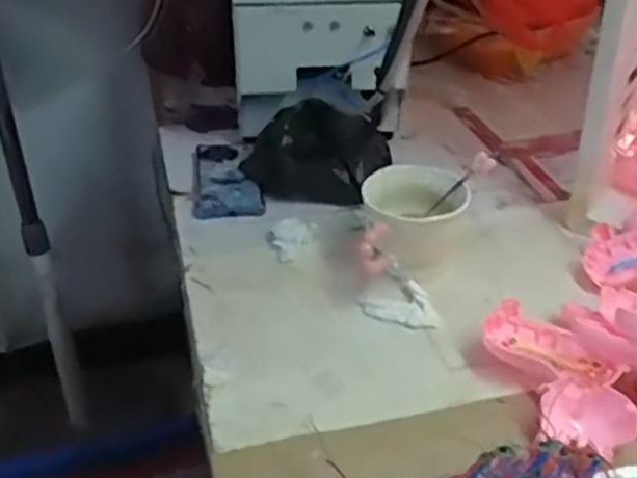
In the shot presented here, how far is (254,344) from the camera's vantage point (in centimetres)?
69.7

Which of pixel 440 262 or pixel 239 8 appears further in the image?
pixel 239 8

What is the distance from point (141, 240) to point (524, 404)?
0.997m

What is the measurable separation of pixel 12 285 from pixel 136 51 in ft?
2.082

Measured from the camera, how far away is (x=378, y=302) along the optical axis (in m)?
0.740

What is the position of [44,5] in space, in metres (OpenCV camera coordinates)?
(-0.387, -0.329, 1.079)

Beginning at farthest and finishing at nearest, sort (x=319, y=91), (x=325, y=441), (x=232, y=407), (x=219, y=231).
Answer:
(x=319, y=91), (x=219, y=231), (x=232, y=407), (x=325, y=441)

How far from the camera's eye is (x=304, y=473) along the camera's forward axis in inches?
21.42

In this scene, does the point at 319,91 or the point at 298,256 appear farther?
the point at 319,91

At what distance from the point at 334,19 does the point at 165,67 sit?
423 mm

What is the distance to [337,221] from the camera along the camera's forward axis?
847 mm

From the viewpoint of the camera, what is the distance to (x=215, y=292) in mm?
776

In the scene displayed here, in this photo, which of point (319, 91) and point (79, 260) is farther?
point (79, 260)

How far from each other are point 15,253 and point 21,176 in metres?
0.291

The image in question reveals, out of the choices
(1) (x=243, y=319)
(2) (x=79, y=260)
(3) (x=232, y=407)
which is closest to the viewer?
(3) (x=232, y=407)

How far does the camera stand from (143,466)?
994 millimetres

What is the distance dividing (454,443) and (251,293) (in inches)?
10.69

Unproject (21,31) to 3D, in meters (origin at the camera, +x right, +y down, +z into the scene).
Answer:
(-0.418, -0.292, 1.078)

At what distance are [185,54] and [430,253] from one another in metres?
0.651

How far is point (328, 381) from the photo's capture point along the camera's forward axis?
651 millimetres

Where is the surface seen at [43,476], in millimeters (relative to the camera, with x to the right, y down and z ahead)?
(-350, 302, 972)

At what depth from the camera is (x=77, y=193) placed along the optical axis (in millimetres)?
1337

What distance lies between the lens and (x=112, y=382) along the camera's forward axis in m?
1.724
